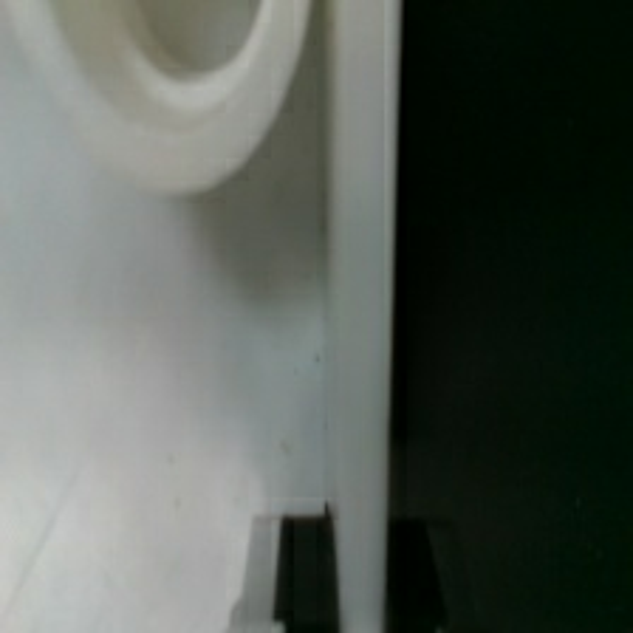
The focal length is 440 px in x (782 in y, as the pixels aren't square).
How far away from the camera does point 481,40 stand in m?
0.11

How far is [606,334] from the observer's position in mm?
123

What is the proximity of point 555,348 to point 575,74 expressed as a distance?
0.134 feet

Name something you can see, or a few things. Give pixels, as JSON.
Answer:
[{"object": "round socket", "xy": [193, 80]}, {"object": "thin rim wall", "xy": [363, 284]}]

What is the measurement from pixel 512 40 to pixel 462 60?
0.041 feet

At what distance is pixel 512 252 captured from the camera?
0.12m

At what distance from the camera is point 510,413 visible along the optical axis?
0.13 m

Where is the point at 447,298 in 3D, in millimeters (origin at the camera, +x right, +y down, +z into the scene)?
(34, -2, 119)

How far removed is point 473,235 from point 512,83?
0.074ft

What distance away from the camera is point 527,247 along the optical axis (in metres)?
0.12

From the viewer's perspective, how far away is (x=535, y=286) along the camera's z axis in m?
0.12

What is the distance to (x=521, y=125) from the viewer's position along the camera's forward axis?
112 millimetres

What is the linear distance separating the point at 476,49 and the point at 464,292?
3.5cm

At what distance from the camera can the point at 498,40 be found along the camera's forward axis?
10.8 cm

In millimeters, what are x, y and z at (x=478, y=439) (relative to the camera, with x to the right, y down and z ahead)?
(45, 21, 127)
